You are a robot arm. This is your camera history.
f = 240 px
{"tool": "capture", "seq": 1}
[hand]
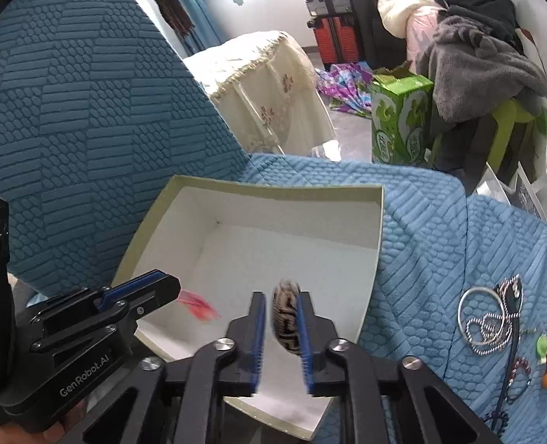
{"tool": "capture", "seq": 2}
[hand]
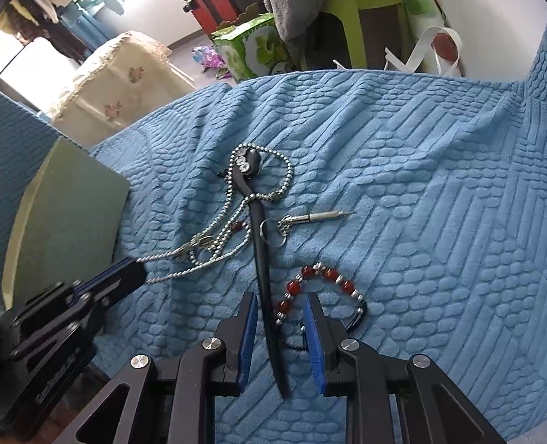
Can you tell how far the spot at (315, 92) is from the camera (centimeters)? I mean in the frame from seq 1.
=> 65.8
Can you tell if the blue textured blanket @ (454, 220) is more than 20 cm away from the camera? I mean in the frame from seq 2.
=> Nope.
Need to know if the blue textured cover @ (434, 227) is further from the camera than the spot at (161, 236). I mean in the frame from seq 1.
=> Nope.
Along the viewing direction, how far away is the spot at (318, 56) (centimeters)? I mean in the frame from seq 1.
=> 164.9
